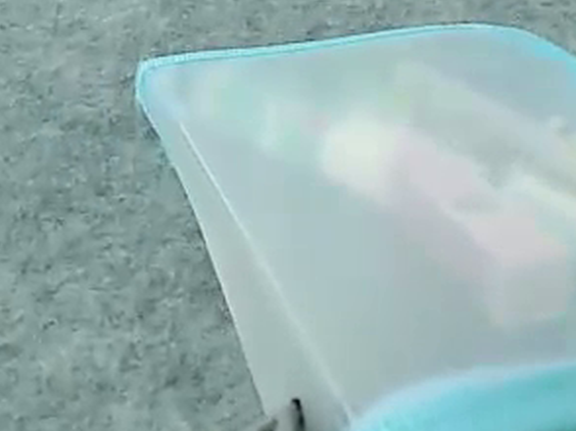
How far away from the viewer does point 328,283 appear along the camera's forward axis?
18.6 cm

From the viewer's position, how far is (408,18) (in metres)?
0.29

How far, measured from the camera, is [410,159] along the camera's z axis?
0.22m

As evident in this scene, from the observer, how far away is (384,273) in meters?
0.19

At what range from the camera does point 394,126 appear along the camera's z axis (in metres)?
0.24

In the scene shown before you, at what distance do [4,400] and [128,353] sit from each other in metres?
0.03

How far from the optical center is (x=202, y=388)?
0.22 metres

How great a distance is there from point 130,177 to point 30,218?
1.12 inches

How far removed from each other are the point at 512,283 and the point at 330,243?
0.135 feet

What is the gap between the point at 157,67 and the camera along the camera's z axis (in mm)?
272

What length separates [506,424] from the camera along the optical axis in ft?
0.36

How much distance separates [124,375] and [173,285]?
2.7 cm

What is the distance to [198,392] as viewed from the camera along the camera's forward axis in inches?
8.47

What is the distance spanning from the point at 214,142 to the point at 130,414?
72mm

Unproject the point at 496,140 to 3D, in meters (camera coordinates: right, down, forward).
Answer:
(0.055, -0.020, 0.230)

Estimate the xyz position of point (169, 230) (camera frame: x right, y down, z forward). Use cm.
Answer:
(-3.2, 0.4, 24.5)

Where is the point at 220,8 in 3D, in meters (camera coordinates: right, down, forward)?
(-0.021, -0.066, 0.296)

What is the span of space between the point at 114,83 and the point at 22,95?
0.03m
